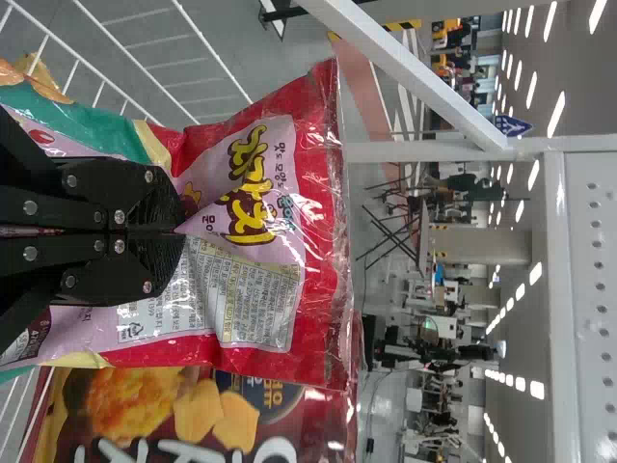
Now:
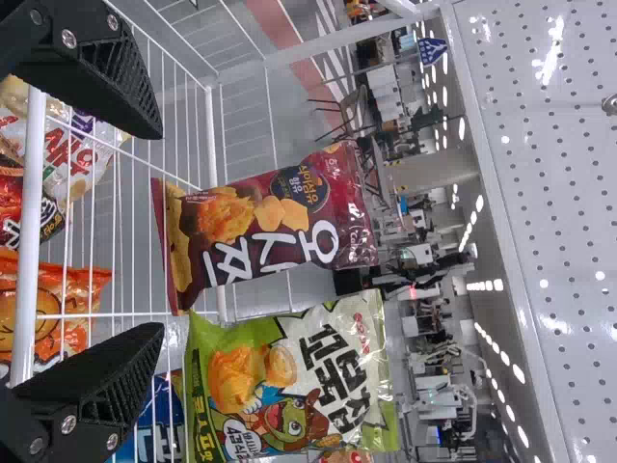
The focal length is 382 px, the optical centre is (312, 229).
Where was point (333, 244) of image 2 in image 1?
out of view
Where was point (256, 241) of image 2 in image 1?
[163, 453]
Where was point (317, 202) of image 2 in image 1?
[279, 405]
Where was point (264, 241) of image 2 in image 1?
[175, 456]
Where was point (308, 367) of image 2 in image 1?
out of view
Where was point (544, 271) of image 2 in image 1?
out of view
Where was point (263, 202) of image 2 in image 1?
[195, 389]
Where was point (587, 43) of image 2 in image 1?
out of view
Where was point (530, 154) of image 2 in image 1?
out of view
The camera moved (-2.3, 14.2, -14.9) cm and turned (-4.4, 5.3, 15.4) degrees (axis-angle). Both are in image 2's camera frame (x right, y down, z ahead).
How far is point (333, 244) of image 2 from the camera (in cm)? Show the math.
In image 1: out of view, so can't triangulate
Depth by eye ≈ 42.8 cm
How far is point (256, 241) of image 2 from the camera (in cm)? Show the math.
In image 1: (163, 453)
Lens distortion: small
Corrected for the turn = (163, 453) rotated by (4.4, -5.3, -15.4) degrees = (190, 457)
Shift in y = 457 − 241 = 216 px
Pixels from centre = 457 − 229 = 228 px
Depth = (focal length × move down − pixels from centre × move ahead) ÷ shift = (382 × 14.2 − 228 × (-14.9)) ÷ 216 = (5424.4 − (-3397.2)) ÷ 216 = 8821.6 ÷ 216 = 40.8 cm
